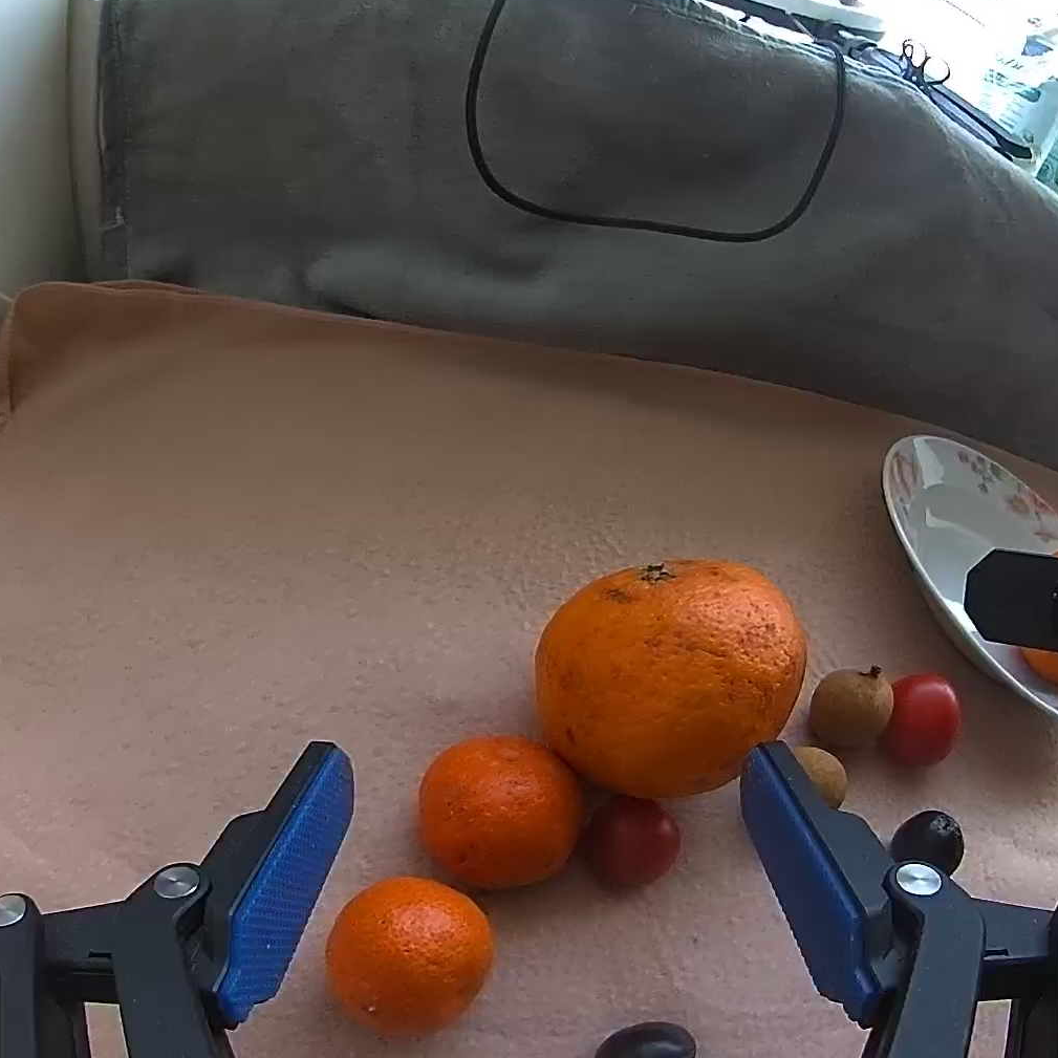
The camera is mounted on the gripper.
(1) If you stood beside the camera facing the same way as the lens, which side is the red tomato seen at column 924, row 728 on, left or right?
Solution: right
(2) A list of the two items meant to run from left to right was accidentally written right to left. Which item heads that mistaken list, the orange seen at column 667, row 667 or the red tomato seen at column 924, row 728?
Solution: the red tomato
